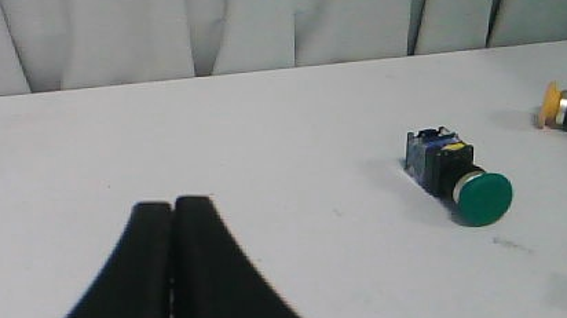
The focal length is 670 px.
width (the green button) (meters):
0.036
